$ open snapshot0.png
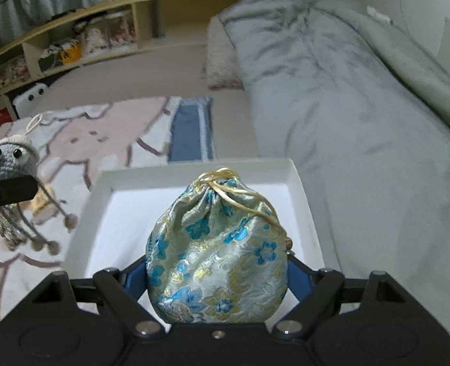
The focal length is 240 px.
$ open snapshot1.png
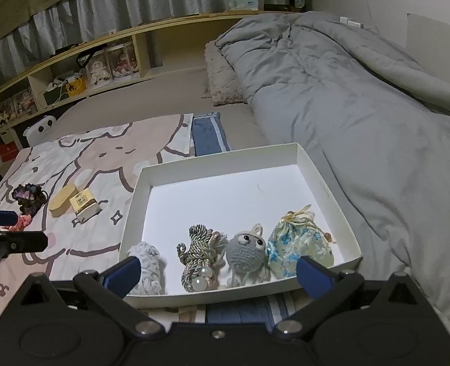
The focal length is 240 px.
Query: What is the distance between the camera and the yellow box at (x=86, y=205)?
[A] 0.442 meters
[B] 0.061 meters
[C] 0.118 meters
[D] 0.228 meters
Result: A
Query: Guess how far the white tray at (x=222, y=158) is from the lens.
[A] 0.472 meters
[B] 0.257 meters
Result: A
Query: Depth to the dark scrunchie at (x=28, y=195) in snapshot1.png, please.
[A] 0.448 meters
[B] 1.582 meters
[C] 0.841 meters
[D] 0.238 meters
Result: A
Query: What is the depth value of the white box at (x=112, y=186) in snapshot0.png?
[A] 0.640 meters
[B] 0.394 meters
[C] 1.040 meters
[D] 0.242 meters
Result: B
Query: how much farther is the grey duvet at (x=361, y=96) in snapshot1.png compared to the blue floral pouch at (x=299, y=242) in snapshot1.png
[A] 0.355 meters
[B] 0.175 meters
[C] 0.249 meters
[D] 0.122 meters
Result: D
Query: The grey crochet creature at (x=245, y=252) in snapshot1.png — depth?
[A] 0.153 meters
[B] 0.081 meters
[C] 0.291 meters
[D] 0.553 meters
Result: C
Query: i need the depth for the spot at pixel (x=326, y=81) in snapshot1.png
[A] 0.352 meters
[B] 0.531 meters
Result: B
